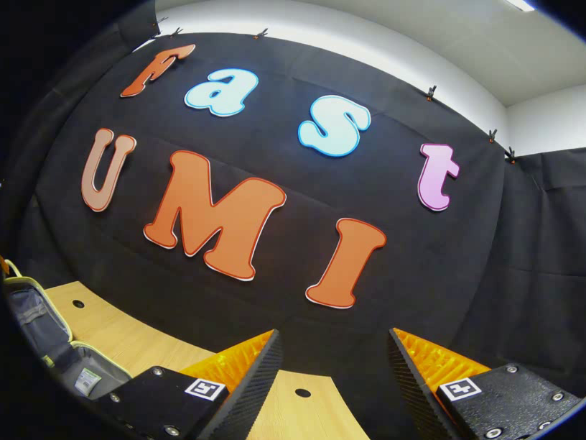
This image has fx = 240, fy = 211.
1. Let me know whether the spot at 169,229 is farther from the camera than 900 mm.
No.
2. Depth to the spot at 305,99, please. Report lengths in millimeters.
618 mm.
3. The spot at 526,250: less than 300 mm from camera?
No.
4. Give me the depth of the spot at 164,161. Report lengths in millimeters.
593 mm.
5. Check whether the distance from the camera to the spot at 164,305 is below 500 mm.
No.
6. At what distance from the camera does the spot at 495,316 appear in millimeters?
526 mm.
